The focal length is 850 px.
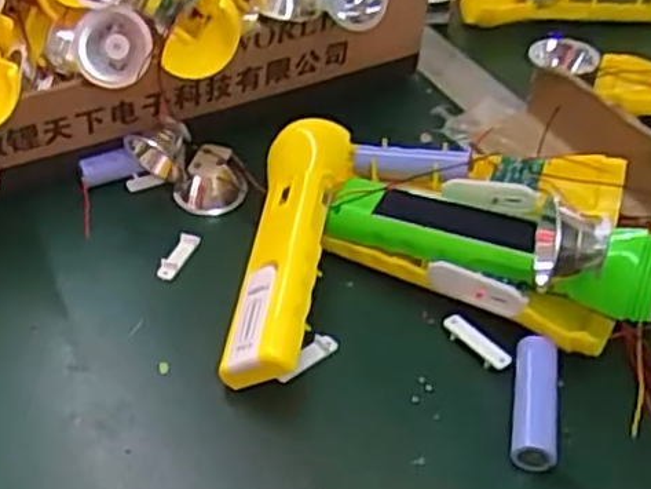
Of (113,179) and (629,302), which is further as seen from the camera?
(113,179)

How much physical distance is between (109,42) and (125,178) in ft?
0.28

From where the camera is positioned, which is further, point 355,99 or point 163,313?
point 355,99

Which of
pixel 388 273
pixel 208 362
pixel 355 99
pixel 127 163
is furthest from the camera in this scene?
pixel 355 99

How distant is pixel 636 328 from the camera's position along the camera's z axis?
0.43m

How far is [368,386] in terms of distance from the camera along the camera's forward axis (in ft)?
1.39

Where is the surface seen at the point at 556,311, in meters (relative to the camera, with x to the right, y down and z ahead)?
(0.108, 0.033, 0.433)

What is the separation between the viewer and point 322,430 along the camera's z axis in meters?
0.40

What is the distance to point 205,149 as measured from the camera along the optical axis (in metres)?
0.50

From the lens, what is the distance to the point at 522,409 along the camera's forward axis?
411mm

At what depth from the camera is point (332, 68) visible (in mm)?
576

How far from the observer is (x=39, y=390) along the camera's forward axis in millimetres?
405

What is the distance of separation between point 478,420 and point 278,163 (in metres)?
0.17

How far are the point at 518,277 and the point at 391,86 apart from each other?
220 mm

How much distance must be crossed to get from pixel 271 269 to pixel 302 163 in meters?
0.08

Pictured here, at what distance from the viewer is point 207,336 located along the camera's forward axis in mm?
428

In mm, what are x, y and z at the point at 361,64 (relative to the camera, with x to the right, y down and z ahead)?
(21, -122, 591)

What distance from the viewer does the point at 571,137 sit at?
1.790 feet

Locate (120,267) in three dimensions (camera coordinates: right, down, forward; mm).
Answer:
(-116, 13, 469)

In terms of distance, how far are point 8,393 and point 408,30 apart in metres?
0.36

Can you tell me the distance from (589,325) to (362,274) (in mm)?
114

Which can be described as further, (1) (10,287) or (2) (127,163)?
(2) (127,163)

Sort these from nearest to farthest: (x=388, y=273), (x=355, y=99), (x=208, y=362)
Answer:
(x=208, y=362), (x=388, y=273), (x=355, y=99)
